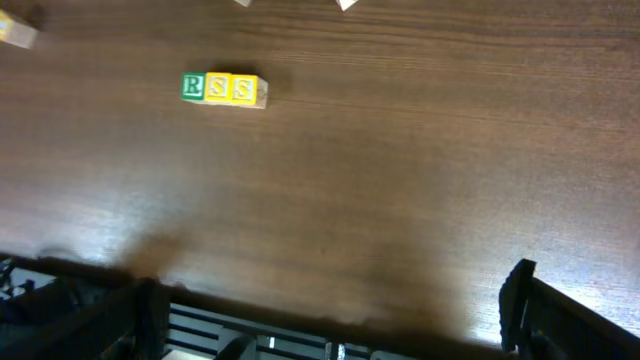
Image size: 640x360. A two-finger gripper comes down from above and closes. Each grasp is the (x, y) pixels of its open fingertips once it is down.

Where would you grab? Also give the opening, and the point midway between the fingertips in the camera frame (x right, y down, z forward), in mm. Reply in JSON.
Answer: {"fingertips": [[227, 116], [230, 69]], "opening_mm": 54, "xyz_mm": [-102, -99, 374]}

